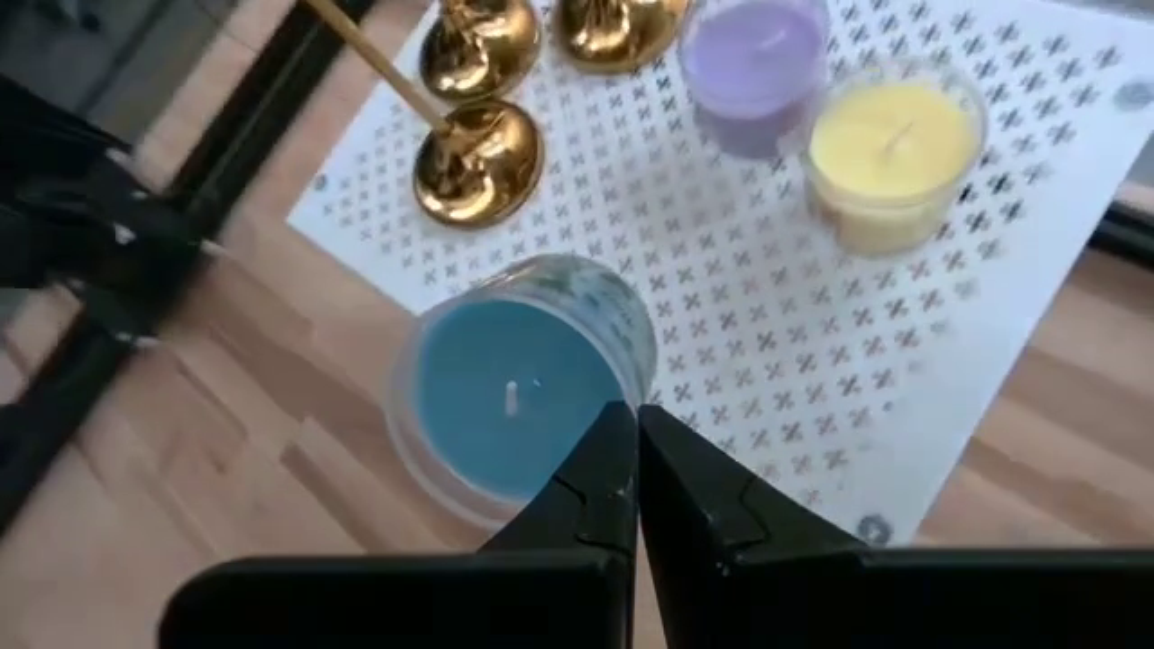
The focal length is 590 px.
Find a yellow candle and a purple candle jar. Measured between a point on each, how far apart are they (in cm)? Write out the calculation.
Yellow candle: pixel (895, 141), depth ≈ 18.0 cm
Purple candle jar: pixel (751, 51), depth ≈ 21.0 cm
Gap in the image plane ≈ 5.6 cm
Depth gap = 21.0 - 18.0 = 3.0 cm
Distance = √(gap in the image plane² + depth gap²) = √(5.6² + 3.0²) = 6.4 cm
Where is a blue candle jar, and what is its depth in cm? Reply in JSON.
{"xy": [531, 350], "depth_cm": 11.2}
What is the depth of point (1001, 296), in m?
0.193
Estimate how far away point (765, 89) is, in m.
0.204
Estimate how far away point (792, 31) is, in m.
0.206
